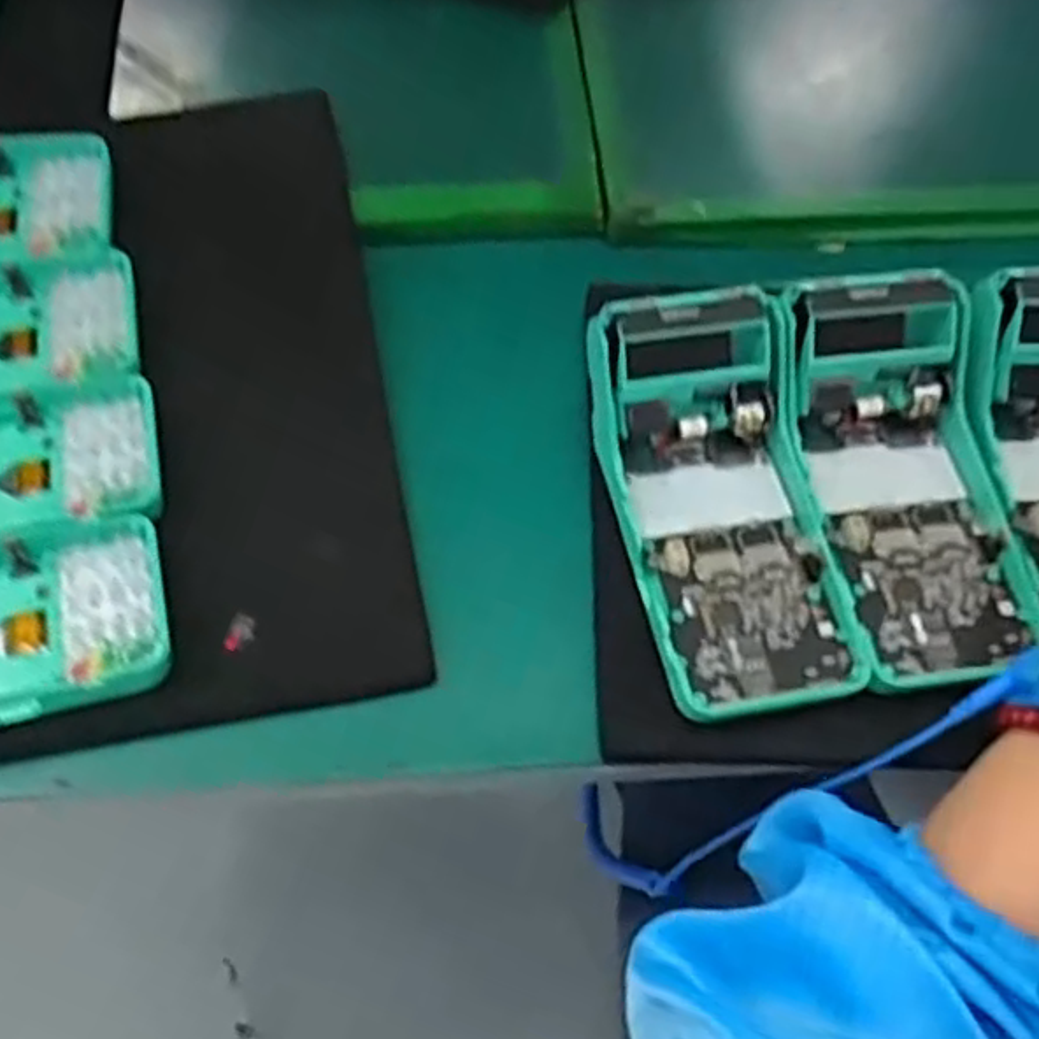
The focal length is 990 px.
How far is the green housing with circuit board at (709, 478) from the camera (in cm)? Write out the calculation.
Endpoints: (661, 294), (769, 711)
Physical size ≈ 16.9 cm
Size in the image = √((769 − 661)² + (711 − 294)²) = 431 px
Distance = focal length × physical size ÷ size in the image = 990 × 16.9 ÷ 431 = 38.8 cm
